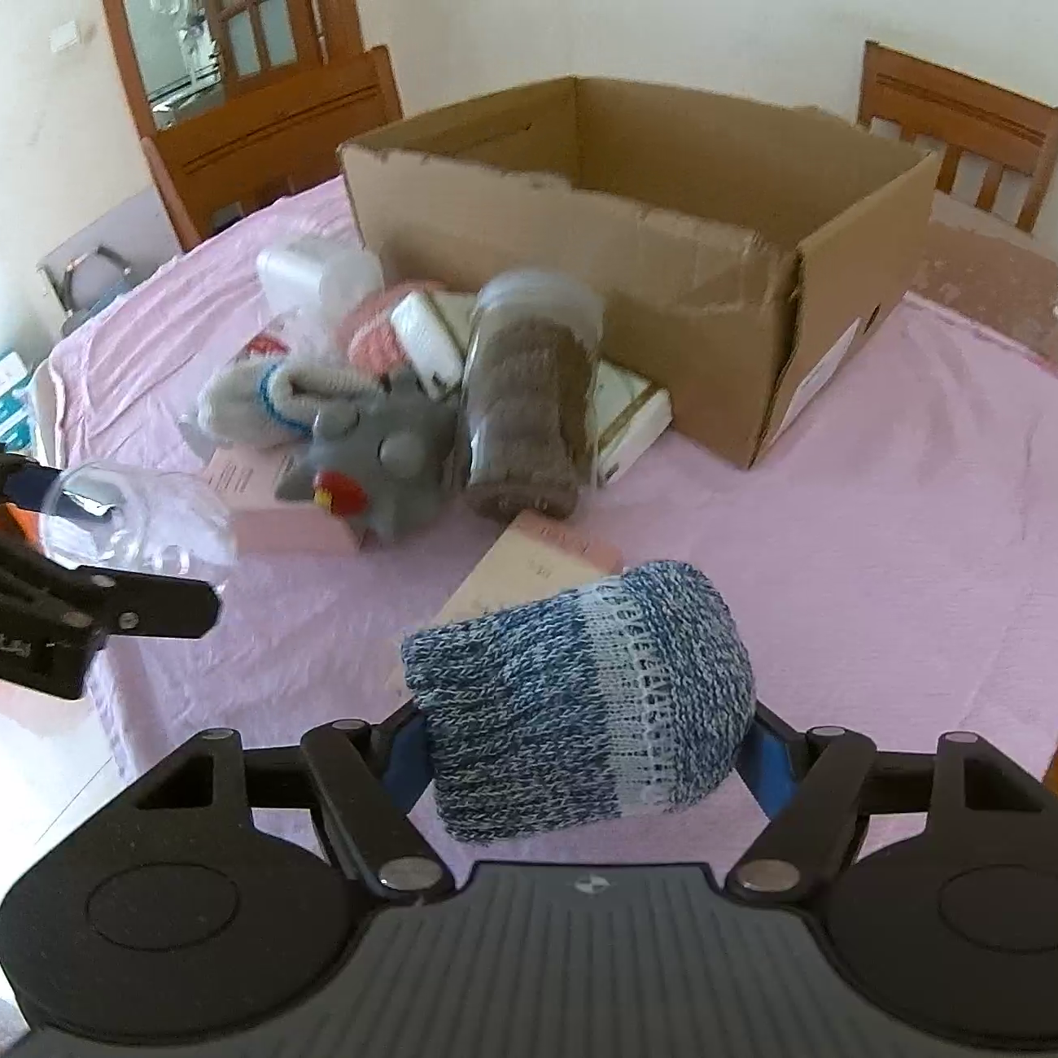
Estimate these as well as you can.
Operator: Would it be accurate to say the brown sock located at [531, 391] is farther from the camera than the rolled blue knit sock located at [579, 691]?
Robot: yes
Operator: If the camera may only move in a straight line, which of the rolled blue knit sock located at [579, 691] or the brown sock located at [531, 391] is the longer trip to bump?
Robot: the brown sock
